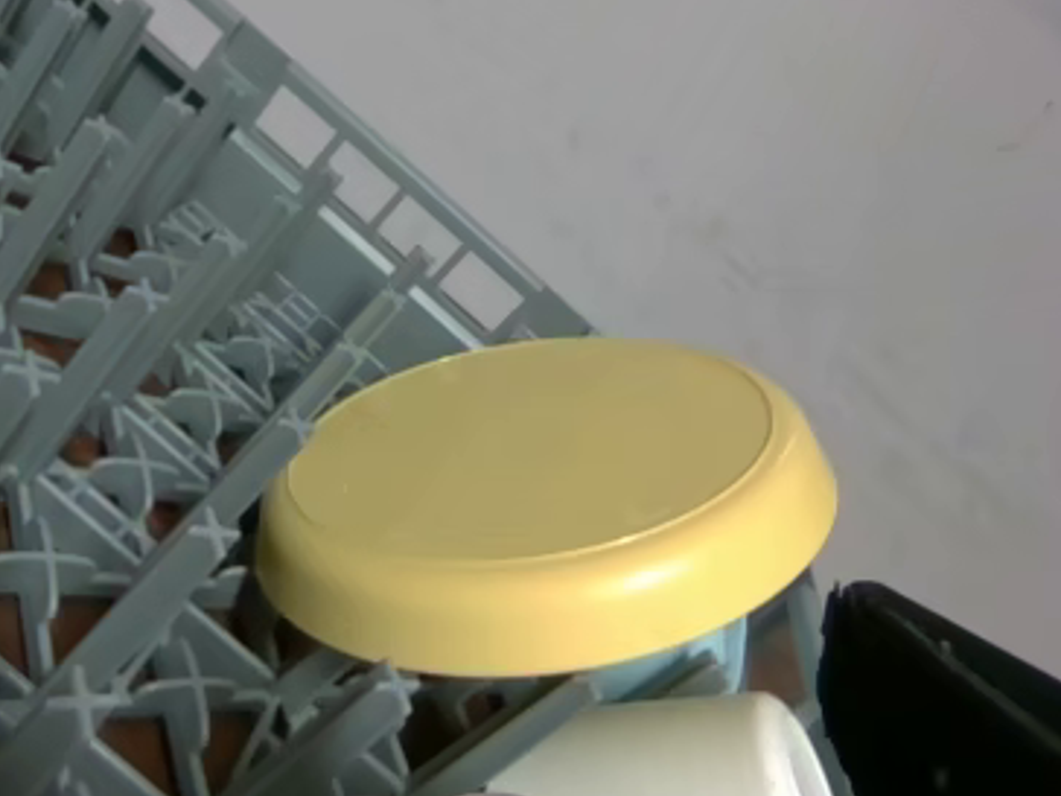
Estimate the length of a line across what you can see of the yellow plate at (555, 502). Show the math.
Physical span ≈ 16.6 cm
Edges: (260, 535), (831, 478)
Span in pixels = √((831 - 260)² + (535 - 478)²) = 574 px
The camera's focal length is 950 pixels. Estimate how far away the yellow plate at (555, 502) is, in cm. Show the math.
Depth = focal length · physical span / span in pixels = 950 · 16.6 / 574 = 27.5 cm
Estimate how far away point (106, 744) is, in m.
0.248
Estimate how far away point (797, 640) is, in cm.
37.8
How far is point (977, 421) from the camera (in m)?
0.590
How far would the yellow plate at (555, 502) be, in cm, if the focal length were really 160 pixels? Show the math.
Depth = focal length · physical span / span in pixels = 160 · 16.6 / 574 = 4.6 cm
